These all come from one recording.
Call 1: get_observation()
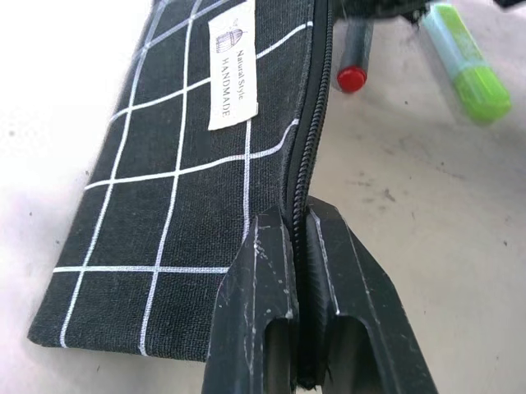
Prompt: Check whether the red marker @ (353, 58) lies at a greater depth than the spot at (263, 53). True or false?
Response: true

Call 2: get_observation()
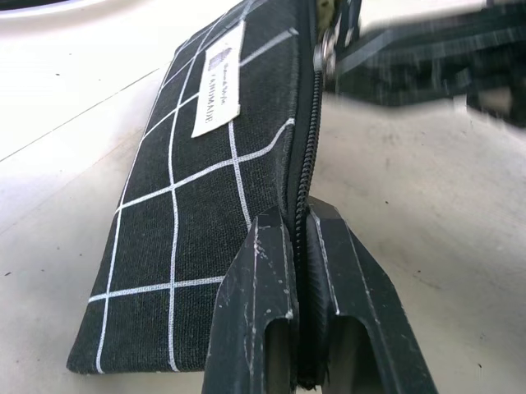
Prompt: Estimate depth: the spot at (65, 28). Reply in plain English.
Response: The distance between the lens and the spot at (65, 28) is 23.9cm.

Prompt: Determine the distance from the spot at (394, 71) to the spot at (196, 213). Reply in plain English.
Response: The estimated distance from the spot at (196, 213) to the spot at (394, 71) is 8.6cm.

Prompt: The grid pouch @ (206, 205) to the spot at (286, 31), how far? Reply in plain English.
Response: The 3D distance between the grid pouch @ (206, 205) and the spot at (286, 31) comes to 7.5cm.

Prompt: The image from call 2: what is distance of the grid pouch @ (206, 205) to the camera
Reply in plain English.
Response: Along the camera's viewing axis, the grid pouch @ (206, 205) is 12.0cm out.

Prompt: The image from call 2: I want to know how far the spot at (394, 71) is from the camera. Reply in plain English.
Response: Along the camera's viewing axis, the spot at (394, 71) is 10.9cm out.

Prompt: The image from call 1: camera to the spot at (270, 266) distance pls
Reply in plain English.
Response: Seen from the camera, the spot at (270, 266) lies at a depth of 6.5cm.

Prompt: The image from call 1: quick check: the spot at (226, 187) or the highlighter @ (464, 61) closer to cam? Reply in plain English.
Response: Comparing the spot at (226, 187) with the highlighter @ (464, 61), the nearer to the camera is the spot at (226, 187).

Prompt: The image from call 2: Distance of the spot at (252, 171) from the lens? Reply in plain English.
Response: The spot at (252, 171) has a depth from the camera of 11.0cm.

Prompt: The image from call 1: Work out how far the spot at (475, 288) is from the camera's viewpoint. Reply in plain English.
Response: The distance from the camera to the spot at (475, 288) is 14.5cm.

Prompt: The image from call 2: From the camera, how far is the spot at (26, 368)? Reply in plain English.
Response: Relative to the camera, the spot at (26, 368) sits at a depth of 11.9cm.

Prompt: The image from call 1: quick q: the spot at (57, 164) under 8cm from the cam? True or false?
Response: false

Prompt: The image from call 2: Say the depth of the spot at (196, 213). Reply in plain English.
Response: The picture puts the spot at (196, 213) at a depth of 12.1cm.

